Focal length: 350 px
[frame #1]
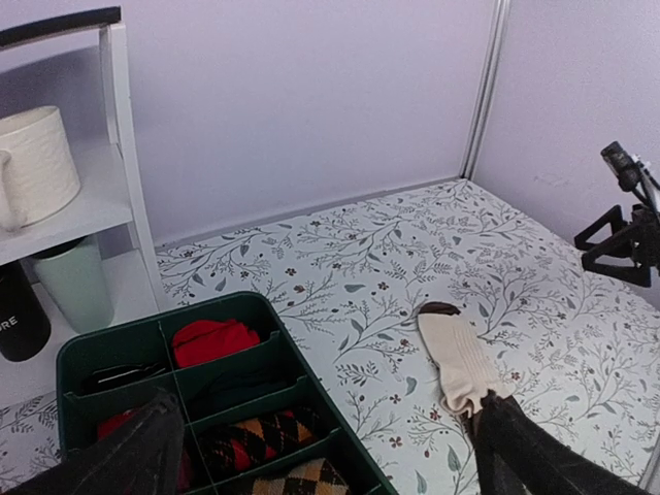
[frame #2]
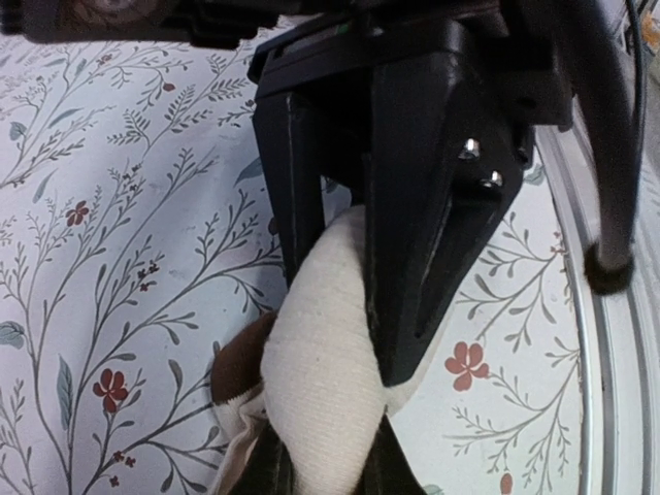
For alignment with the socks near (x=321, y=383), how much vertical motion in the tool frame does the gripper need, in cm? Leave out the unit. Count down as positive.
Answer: -2.9
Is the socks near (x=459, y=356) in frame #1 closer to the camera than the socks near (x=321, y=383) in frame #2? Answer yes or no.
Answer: No
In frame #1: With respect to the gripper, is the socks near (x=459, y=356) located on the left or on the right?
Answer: right
